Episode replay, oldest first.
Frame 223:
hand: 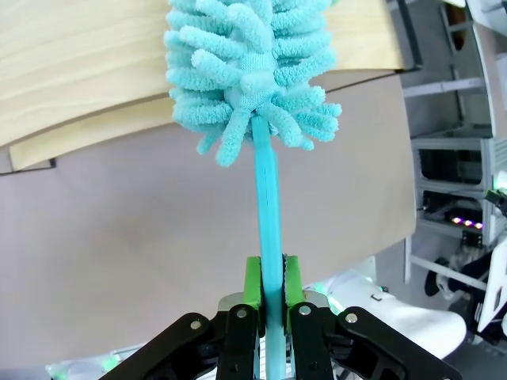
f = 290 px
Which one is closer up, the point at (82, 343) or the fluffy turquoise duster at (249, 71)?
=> The fluffy turquoise duster at (249, 71).
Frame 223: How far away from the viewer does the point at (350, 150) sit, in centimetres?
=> Roughly 60.8 cm.
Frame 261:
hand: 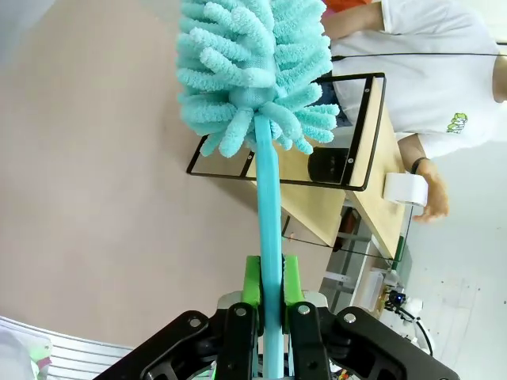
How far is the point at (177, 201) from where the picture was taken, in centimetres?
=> Roughly 56.7 cm.
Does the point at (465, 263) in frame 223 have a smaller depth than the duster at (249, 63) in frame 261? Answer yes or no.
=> No.
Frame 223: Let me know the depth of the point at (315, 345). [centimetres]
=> Roughly 8.4 cm.
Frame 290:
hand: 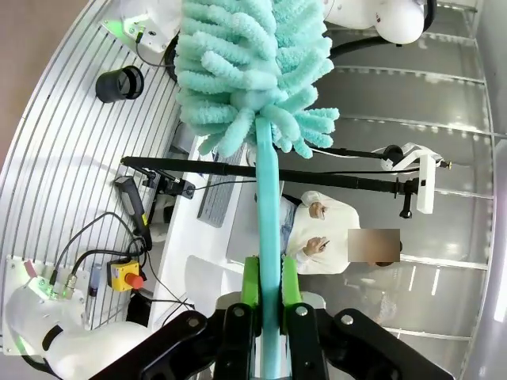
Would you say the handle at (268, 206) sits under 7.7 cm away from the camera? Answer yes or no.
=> No.
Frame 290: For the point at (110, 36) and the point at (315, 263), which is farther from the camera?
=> The point at (315, 263).
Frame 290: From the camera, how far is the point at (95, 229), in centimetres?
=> Roughly 66.4 cm.
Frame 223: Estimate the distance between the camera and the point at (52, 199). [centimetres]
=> Roughly 41.9 cm.
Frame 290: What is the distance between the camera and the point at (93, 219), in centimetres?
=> Roughly 65.7 cm.
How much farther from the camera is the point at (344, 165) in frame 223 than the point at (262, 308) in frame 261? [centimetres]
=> 48.7 cm.
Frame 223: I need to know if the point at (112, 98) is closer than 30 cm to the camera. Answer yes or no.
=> Yes.
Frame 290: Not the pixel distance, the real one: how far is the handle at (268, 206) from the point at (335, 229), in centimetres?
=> Roughly 155.7 cm.
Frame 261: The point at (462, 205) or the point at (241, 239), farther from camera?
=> The point at (462, 205).
